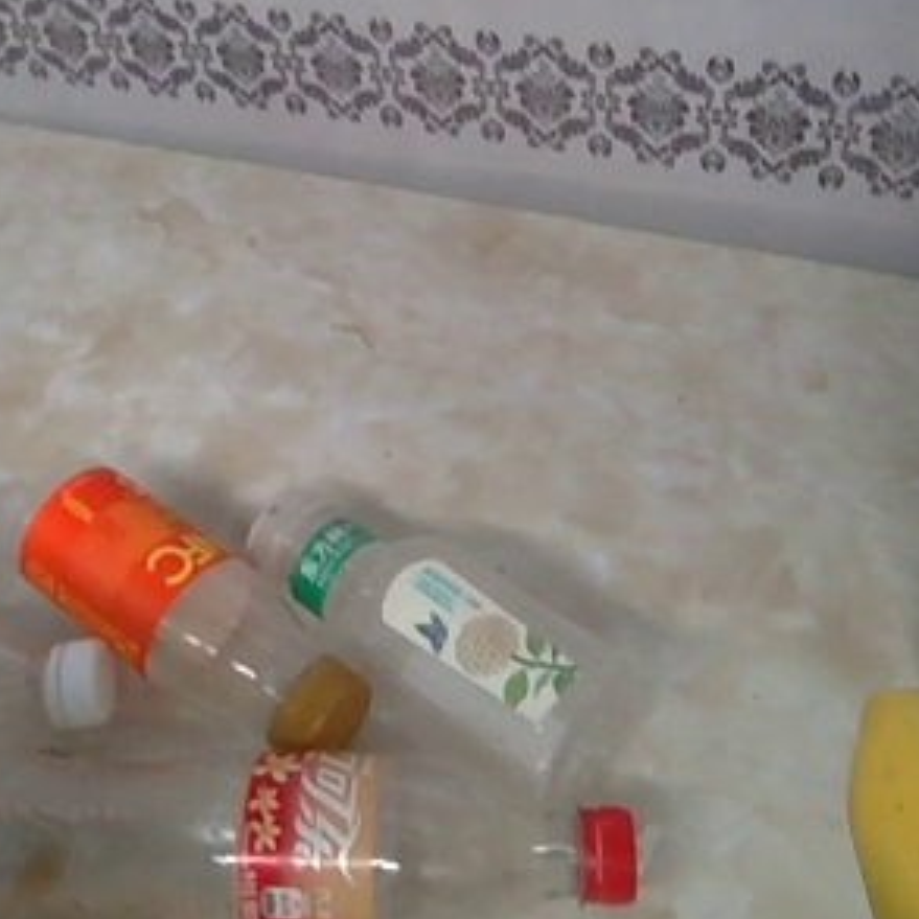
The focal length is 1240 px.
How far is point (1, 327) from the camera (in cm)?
66.9
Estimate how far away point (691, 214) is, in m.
0.67
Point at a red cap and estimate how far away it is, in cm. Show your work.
Location: (606, 823)
Edge pixels: (610, 807), (610, 904)
Size in the image = 904 - 807 = 97 px
Real size ~ 2.9 cm
Depth = focal length * real size / size in the image = 1240 * 2.9 / 97 = 37.1 cm
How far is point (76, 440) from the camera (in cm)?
60.4
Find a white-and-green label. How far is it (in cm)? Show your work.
Location: (321, 556)
Edge pixels: (299, 600), (352, 523)
Size in the image = sqrt((352 - 299)**2 + (600 - 523)**2) = 93 px
Real size ~ 3.7 cm
Depth = focal length * real size / size in the image = 1240 * 3.7 / 93 = 49.3 cm
